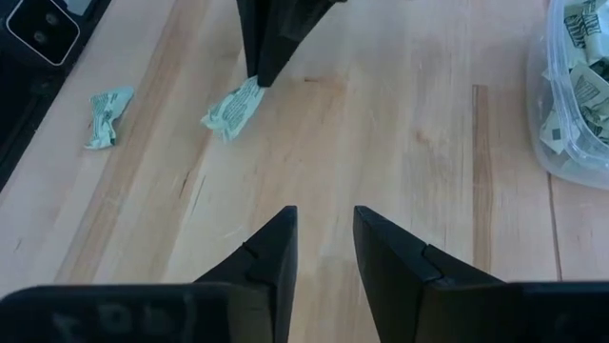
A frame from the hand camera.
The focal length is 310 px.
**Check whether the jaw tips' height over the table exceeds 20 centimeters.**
Nope.

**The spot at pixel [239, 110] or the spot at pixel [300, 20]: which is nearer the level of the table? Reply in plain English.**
The spot at pixel [239, 110] is lower.

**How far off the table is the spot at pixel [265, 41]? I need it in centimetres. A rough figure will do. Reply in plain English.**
Its height is 4 centimeters.

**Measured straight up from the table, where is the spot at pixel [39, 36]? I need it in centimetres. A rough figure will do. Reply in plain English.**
Its height is 3 centimeters.

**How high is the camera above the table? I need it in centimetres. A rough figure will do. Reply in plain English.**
The camera is at 19 centimeters.

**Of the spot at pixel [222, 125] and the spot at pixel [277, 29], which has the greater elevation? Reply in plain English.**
The spot at pixel [277, 29] is higher.

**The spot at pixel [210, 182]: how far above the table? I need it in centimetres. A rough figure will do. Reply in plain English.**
It's 0 centimeters up.

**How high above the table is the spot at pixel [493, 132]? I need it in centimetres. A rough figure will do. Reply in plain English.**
It's 0 centimeters up.

